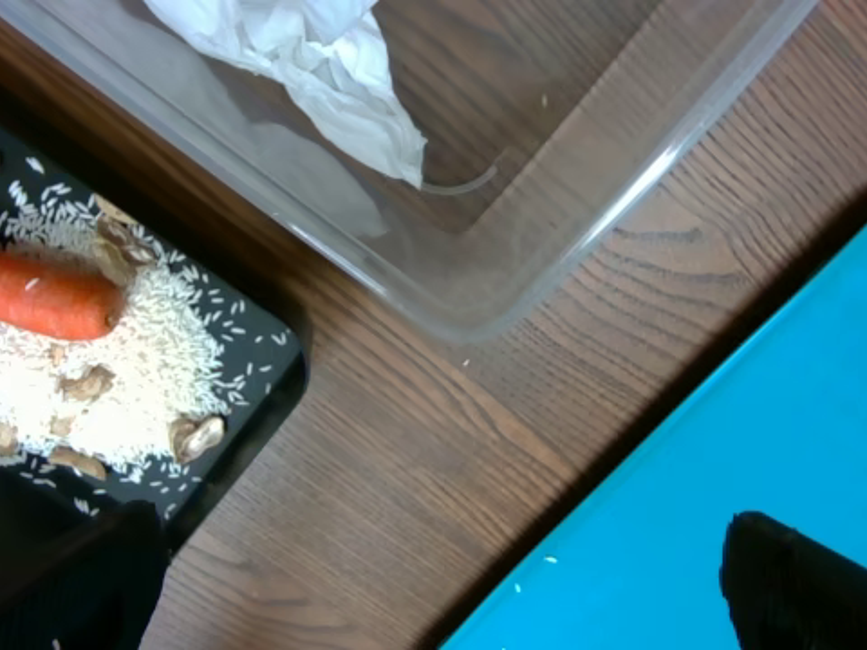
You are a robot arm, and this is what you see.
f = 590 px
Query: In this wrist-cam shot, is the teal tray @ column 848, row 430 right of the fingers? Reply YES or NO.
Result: YES
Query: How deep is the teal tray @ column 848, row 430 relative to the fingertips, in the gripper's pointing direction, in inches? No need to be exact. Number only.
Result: 6
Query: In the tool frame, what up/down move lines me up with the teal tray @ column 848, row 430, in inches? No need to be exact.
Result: down 4
